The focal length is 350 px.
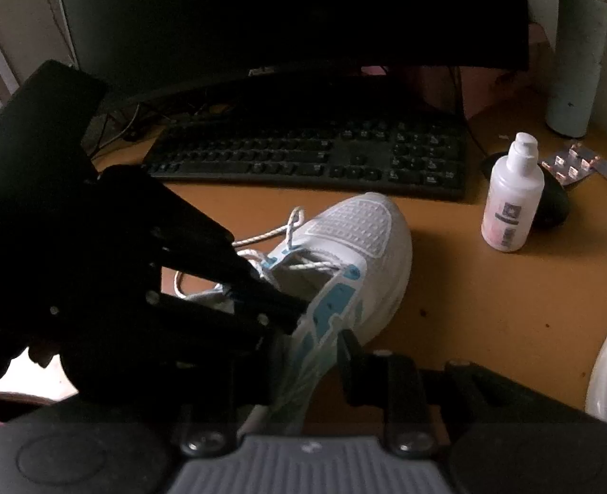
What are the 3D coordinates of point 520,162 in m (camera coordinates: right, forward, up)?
(0.156, 0.218, 0.061)

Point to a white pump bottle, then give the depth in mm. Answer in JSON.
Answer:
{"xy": [512, 202], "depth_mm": 236}

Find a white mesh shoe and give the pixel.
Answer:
(360, 231)

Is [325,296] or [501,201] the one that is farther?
[501,201]

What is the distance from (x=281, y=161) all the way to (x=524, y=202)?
0.855ft

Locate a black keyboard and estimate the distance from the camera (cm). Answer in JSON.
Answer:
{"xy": [312, 154], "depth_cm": 38.6}

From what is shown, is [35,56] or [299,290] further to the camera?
[35,56]

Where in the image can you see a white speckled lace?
(283, 231)

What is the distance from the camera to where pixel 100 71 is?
38.1 centimetres

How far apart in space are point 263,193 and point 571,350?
0.34 metres

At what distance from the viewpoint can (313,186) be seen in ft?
1.24

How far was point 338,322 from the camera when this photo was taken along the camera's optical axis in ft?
0.66

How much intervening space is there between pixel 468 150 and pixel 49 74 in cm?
39.6

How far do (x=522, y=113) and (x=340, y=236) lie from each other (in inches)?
13.95

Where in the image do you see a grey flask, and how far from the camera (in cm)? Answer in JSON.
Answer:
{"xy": [579, 59], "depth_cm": 27.1}

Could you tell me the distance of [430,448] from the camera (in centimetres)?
5.0

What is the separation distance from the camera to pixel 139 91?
39.2 cm

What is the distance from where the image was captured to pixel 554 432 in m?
0.05

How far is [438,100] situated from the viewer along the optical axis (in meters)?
0.42

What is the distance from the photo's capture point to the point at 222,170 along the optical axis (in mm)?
413

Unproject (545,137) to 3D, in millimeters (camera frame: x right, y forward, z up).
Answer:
(306, 360, 141)

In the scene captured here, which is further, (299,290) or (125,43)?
(125,43)
